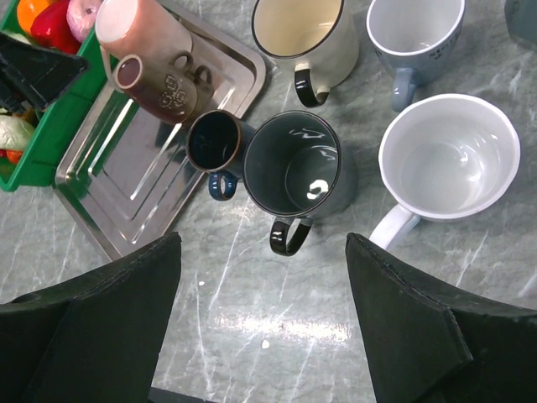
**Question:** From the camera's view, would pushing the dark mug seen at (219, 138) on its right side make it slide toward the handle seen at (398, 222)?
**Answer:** no

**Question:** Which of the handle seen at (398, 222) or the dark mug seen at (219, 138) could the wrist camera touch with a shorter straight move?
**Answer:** the handle

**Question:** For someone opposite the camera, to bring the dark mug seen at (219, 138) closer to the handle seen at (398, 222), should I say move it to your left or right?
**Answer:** left

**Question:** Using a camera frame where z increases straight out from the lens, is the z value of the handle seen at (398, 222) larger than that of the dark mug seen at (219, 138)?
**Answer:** no

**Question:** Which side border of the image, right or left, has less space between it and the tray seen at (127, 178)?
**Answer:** left

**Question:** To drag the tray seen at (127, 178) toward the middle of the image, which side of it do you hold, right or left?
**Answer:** right

